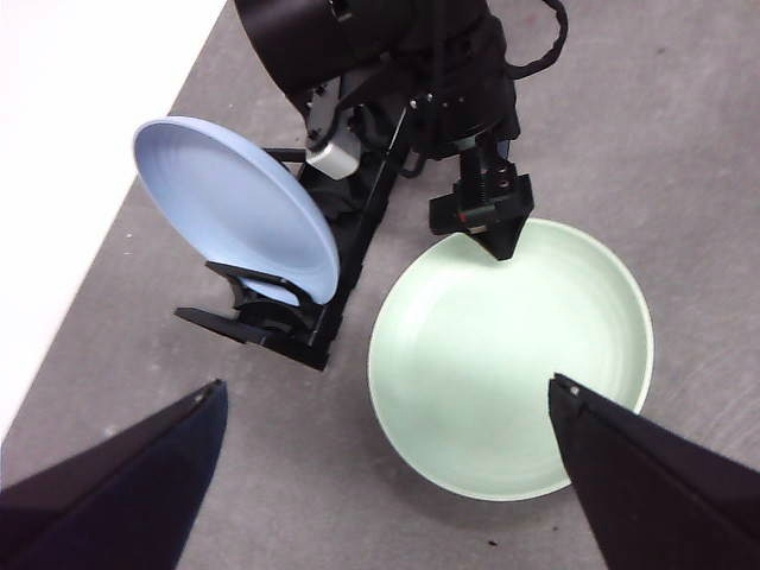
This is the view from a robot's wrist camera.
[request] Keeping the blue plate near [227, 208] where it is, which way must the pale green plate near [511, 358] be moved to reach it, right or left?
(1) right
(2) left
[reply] 2
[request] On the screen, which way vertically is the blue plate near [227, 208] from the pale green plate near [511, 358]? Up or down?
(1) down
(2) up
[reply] 2
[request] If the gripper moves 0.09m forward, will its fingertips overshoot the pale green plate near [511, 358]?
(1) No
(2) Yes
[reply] 1
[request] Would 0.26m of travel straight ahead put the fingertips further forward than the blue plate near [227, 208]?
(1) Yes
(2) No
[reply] 2
